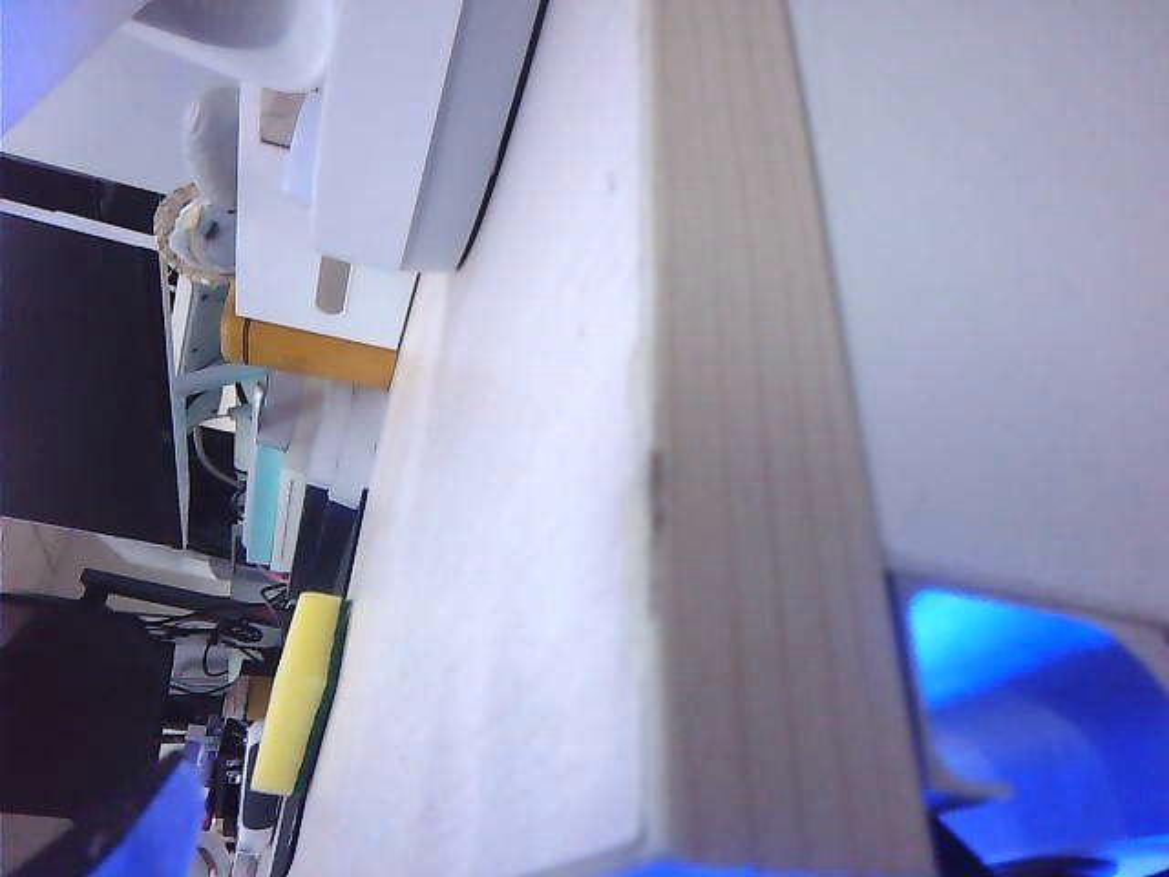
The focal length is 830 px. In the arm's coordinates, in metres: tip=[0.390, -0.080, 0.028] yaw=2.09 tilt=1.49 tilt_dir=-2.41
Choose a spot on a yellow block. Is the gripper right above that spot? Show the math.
Yellow block: at (302, 675)
Going straight down, the gripper lands at: (517, 759)
Offset right in the image ~ -0.362 m
Offset up in the image ~ 0.192 m
Image right, in the arm's axes = (cos(yaw), sin(yaw)) = (cos(2.09), sin(2.09)) = (-0.496, 0.868)
Image up, in the arm's axes = (-sin(yaw), cos(yaw)) = (-0.868, -0.496)
Move = offset right * image right + offset up * image up = -0.362 * (-0.496, 0.868) + 0.192 * (-0.868, -0.496) = (0.013, -0.409) m
Goal = tip + move = (0.390, -0.080) + (0.013, -0.409) = (0.403, -0.489) m
Length of the move = sqrt(0.013**2 + (-0.409)**2) = 0.409 m
Lined up (within 0.02 m)? 0.409 >= 0.02, so no
